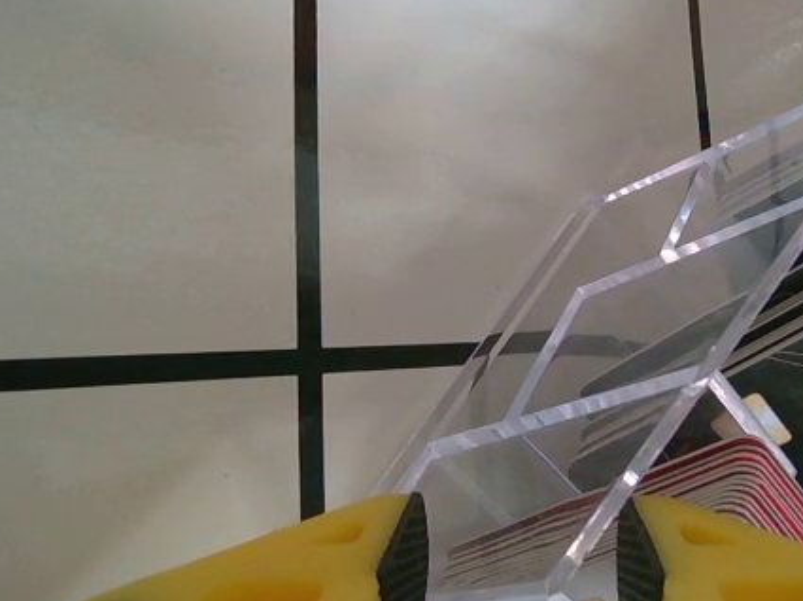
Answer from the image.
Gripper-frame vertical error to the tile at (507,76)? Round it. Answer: 0.04 m up
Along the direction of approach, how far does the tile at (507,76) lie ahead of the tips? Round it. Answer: 0.08 m
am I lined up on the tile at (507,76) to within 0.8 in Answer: no
